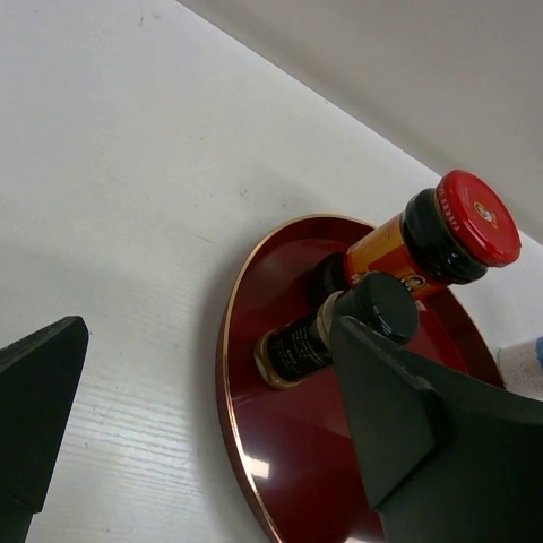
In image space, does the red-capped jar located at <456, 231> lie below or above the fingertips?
Above
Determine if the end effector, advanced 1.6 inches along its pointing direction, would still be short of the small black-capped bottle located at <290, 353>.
Yes
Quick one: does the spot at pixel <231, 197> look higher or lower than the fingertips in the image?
Higher
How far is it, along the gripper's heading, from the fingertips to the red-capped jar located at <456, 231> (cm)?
Roughly 10 centimetres
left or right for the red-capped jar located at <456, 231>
Right
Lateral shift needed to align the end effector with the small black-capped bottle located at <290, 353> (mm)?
48 millimetres to the right
